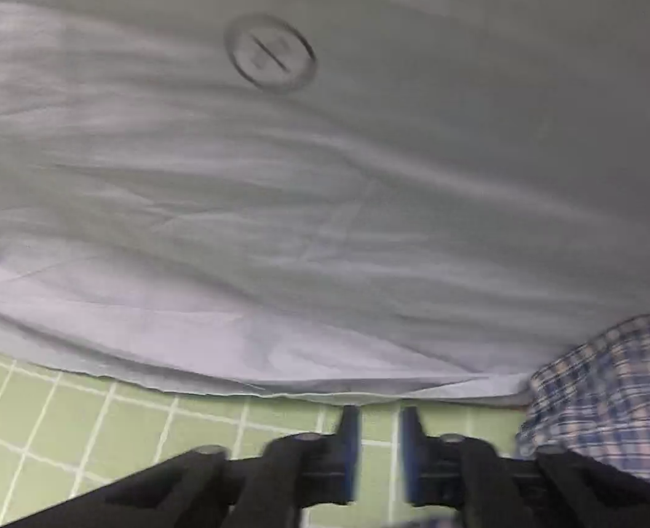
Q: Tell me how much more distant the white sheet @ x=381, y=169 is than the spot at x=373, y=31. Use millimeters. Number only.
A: 40
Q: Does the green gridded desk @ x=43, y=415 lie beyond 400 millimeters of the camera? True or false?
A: false
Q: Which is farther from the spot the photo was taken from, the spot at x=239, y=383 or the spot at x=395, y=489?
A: spot at x=239, y=383
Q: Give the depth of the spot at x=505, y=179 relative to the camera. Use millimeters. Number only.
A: 154
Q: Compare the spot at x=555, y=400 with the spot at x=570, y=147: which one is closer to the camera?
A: spot at x=570, y=147
